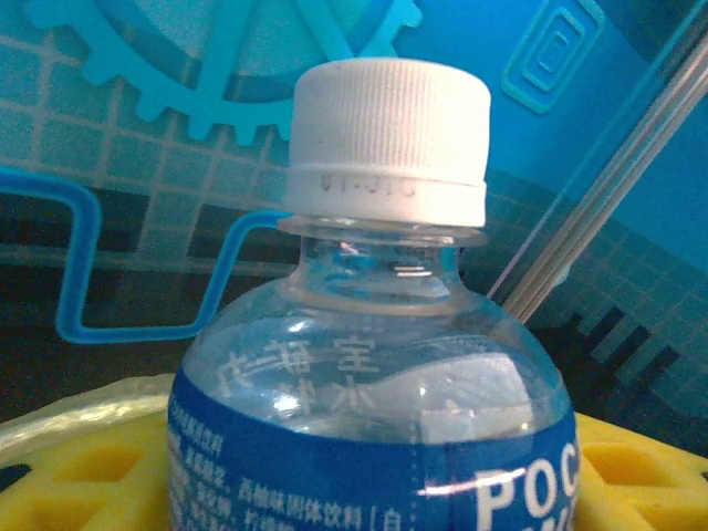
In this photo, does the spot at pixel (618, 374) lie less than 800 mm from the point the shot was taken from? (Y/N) Y.
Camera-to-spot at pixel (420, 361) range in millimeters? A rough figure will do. 61 mm.
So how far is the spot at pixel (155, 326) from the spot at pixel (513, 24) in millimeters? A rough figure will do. 442 mm.
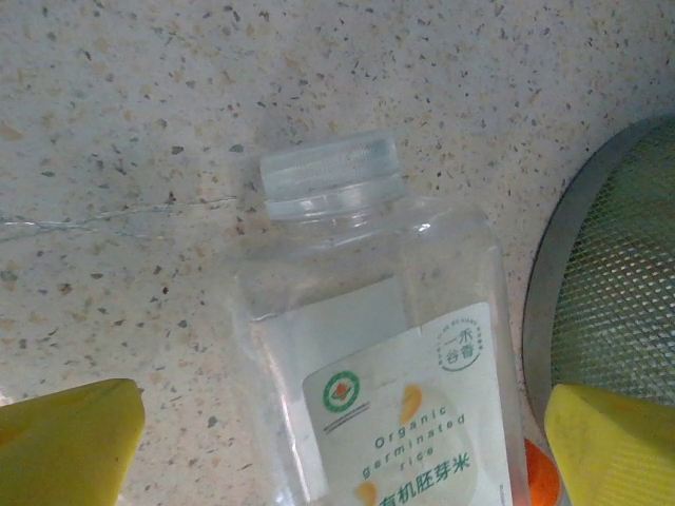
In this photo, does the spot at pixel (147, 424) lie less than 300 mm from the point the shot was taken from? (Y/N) Y.
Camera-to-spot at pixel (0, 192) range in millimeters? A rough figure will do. 112 mm.
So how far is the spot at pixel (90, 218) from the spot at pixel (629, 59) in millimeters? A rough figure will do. 254 mm.
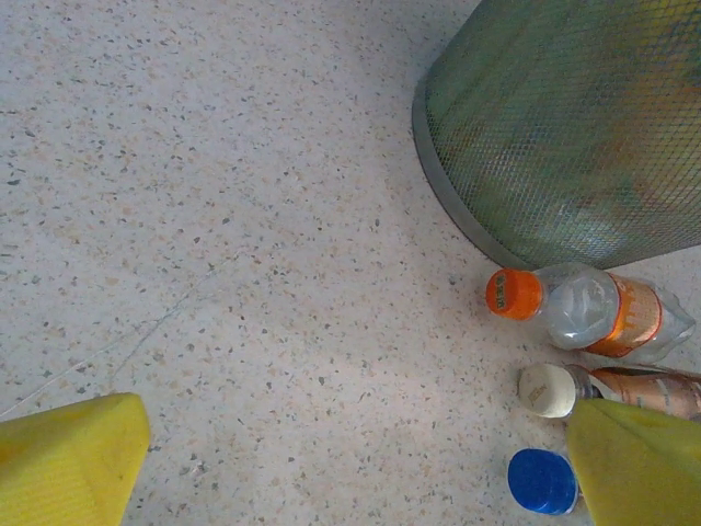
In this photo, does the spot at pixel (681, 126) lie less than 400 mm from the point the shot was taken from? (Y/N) Y.
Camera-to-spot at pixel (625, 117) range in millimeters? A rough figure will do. 198 mm.
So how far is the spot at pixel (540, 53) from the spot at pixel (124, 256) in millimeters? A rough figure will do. 233 mm.
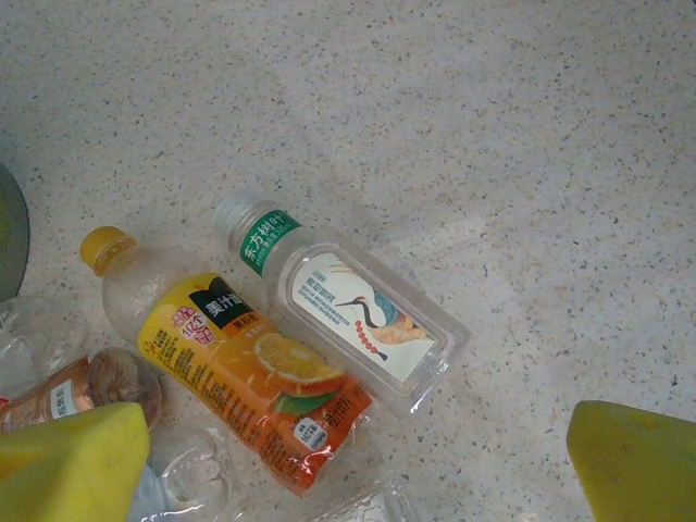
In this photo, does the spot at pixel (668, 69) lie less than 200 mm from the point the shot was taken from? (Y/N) N.
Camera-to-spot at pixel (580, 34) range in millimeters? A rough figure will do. 297 mm.
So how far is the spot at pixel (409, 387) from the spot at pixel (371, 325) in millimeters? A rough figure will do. 34 mm.
